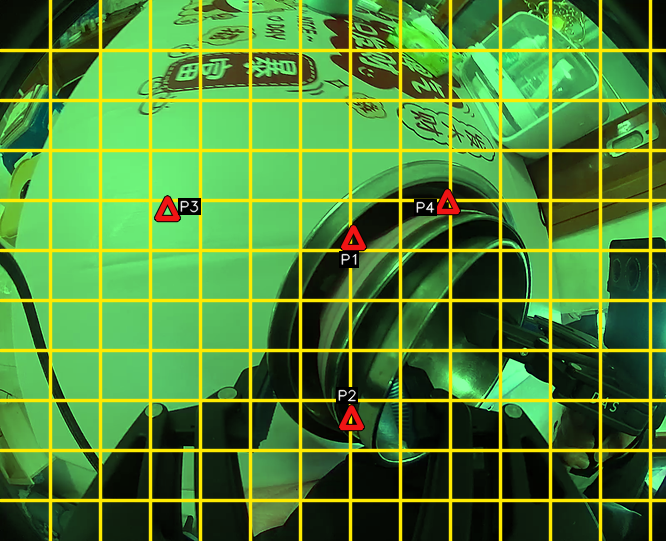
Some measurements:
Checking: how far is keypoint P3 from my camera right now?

185 millimeters

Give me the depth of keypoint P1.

92 millimeters

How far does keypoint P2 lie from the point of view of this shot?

86 millimeters

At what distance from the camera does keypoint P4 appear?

111 millimeters

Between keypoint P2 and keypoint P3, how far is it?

215 millimeters

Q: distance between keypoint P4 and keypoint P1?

57 millimeters

